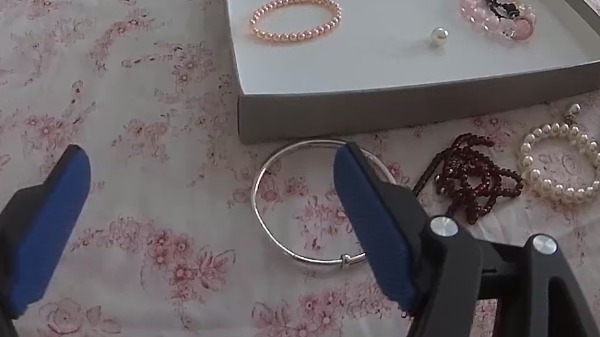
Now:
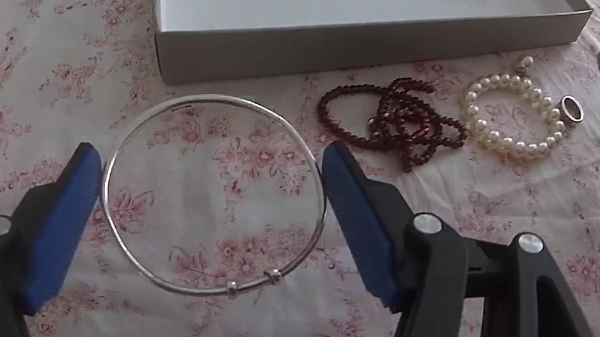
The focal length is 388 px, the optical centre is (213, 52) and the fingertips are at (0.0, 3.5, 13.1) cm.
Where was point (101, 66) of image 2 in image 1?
[175, 123]
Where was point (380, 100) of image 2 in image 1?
[445, 157]
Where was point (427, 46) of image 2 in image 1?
[485, 101]
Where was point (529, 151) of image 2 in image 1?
[578, 195]
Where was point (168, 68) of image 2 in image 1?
[247, 129]
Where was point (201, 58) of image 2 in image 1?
[282, 121]
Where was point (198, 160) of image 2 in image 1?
[277, 218]
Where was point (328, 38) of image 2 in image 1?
[402, 101]
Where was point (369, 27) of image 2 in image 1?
[439, 90]
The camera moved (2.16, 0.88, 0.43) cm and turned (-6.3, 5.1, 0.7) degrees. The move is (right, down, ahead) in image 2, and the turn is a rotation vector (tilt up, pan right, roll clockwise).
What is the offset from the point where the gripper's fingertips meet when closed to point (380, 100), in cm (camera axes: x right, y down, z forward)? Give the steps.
In image 1: (445, 157)
Lens distortion: too large to triangulate
Estimated depth ≈ 17.8 cm
Right of the camera ≈ 8.3 cm
Down from the camera ≈ 2.4 cm
Offset = (right, down, depth) - fingertips = (8.3, 2.4, 17.8) - (0.0, 3.5, 13.1) = (8.3, -1.1, 4.7) cm
Would the fingertips close on that exact spot? no
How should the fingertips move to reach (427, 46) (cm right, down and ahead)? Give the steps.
In image 1: (485, 101)
Lens distortion: too large to triangulate
Estimated depth ≈ 19.0 cm
Right of the camera ≈ 11.8 cm
Down from the camera ≈ -0.3 cm
Offset = (right, down, depth) - fingertips = (11.8, -0.3, 19.0) - (0.0, 3.5, 13.1) = (11.8, -3.8, 5.9) cm
Would the fingertips close on that exact spot? no
